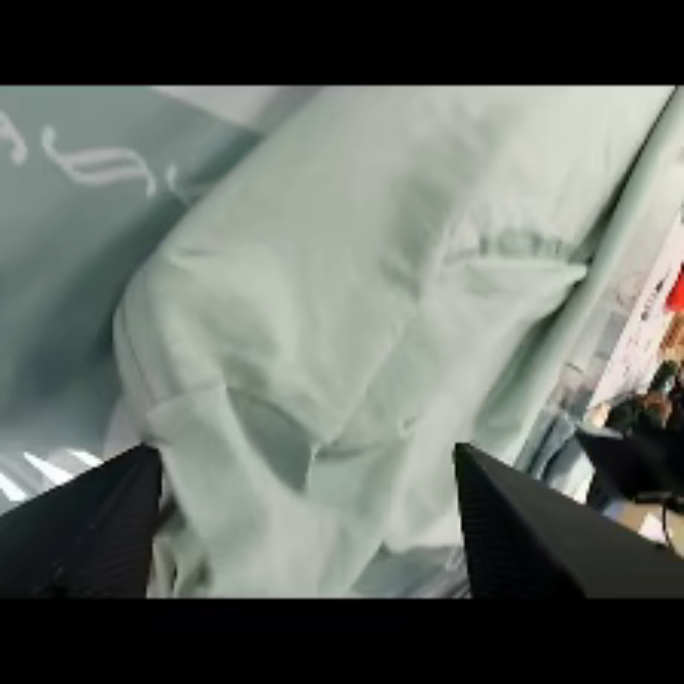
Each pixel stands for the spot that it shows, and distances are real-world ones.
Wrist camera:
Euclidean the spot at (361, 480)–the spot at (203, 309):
6.3 inches.
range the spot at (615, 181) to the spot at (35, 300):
18.9 inches.
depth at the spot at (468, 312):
15.4 inches.
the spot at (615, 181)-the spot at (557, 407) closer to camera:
The spot at (615, 181).
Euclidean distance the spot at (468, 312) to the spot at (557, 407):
16.3 inches.
